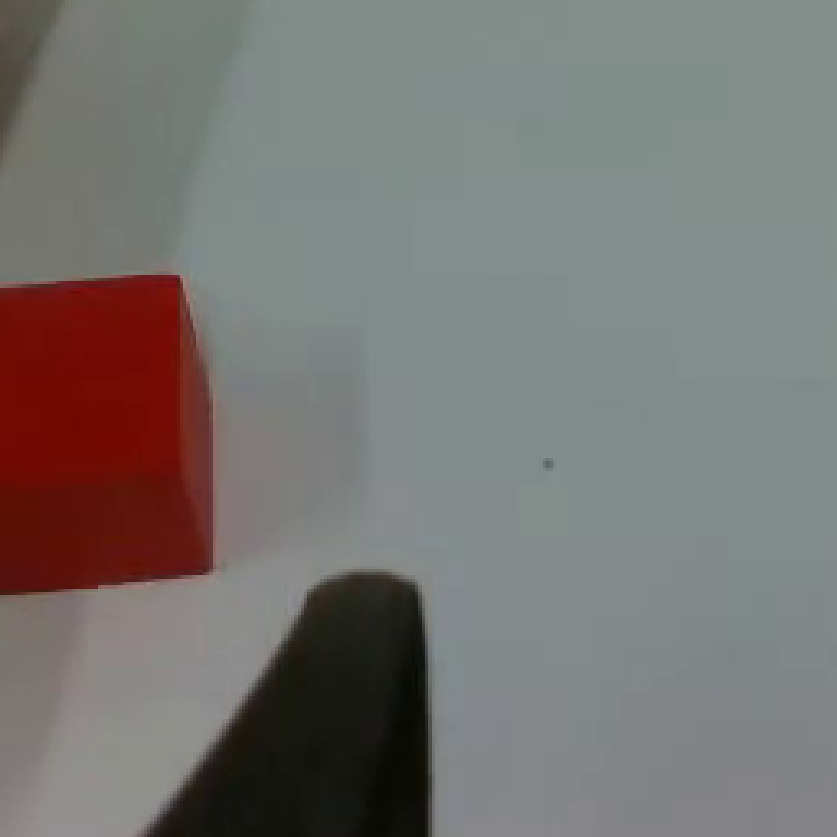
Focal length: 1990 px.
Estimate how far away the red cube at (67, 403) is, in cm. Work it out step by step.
Physical span ≈ 6.6 cm
Edge pixels: (58, 282), (83, 588)
Apparent span = sqrt((83 - 58)^2 + (588 - 282)^2) = 307 px
Depth = focal length * physical span / apparent span = 1990 * 6.6 / 307 = 42.8 cm
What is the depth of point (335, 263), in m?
0.49
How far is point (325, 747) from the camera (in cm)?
9.5
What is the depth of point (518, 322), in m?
0.47
